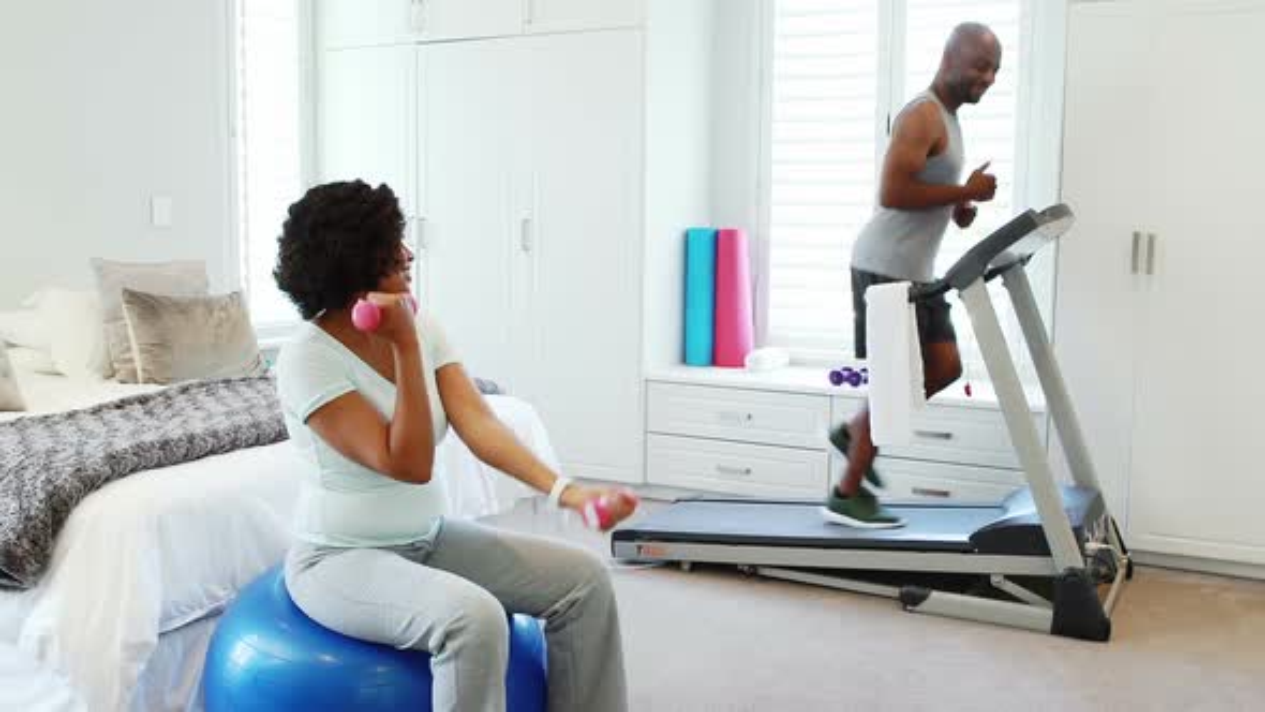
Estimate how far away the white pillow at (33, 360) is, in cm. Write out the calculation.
Edge pixels: (7, 349), (60, 374)
Real size ≈ 17.7 cm
Size in the image = √((60 − 7)² + (374 − 349)²) = 59 px
Focal length ≈ 1230 px
Distance from the camera = focal length × real size / size in the image = 1230 × 17.7 / 59 = 369.0 cm
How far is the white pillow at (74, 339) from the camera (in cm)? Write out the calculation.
Edge pixels: (67, 288), (78, 379)
Real size ≈ 27.5 cm
Size in the image = √((78 − 67)² + (379 − 288)²) = 92 px
Distance from the camera = focal length × real size / size in the image = 1230 × 27.5 / 92 = 367.7 cm
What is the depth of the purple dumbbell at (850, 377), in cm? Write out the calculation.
Edge pixels: (827, 375), (868, 378)
Real size ≈ 14.1 cm
Size in the image = √((868 − 827)² + (378 − 375)²) = 41 px
Distance from the camera = focal length × real size / size in the image = 1230 × 14.1 / 41 = 423.0 cm
